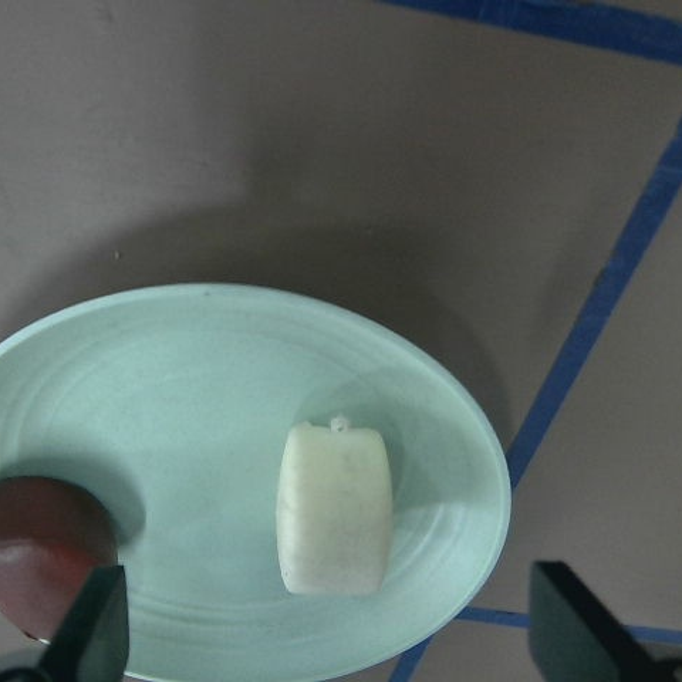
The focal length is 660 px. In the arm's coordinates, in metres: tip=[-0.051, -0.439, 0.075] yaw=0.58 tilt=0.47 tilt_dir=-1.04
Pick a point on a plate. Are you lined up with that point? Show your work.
Plate: at (159, 397)
Spot straight below the gripper: (313, 392)
Gap right in the picture: about -0.052 m
Gap up in the picture: about -0.002 m
Picture right, in the arm's axes = (cos(yaw), sin(yaw)) = (cos(0.58), sin(0.58)) = (0.836, 0.548)
Picture up, in the arm's axes = (-sin(yaw), cos(yaw)) = (-0.548, 0.836)
Move = gap right * picture right + gap up * picture up = -0.052 * (0.836, 0.548) + (-0.002) * (-0.548, 0.836) = (-0.042, -0.030) m
New position = tip + move = (-0.051, -0.439) + (-0.042, -0.030) = (-0.093, -0.469) m
Distance to move = sqrt((-0.042)^2 + (-0.030)^2) = 0.052 m
Lined up (within 0.02 m)? 0.052 >= 0.02, so no
